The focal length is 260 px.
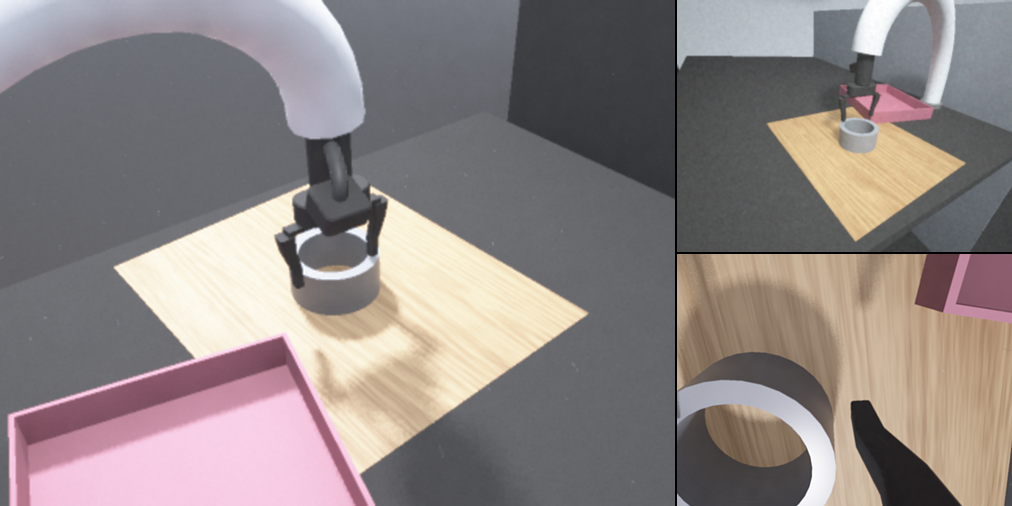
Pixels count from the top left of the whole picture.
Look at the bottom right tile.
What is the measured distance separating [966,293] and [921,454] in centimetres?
11.4

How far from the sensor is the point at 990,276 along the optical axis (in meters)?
0.15

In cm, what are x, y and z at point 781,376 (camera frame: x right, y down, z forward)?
(-3.3, -0.2, 13.5)

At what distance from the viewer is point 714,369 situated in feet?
0.44

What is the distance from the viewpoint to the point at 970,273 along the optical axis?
0.489 feet

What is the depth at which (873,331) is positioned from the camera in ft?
0.53

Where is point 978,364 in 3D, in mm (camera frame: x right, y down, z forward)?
(86, -10, 173)

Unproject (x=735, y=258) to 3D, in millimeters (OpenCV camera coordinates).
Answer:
(-61, -67, 140)

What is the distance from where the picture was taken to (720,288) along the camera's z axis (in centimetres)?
14.5

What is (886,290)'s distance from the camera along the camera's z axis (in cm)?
15.2

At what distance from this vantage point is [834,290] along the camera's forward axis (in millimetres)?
150

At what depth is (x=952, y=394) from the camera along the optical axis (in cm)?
18.0

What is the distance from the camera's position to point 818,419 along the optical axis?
12.9 cm

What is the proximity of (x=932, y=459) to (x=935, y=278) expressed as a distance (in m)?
0.13

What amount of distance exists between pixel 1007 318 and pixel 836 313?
86 millimetres
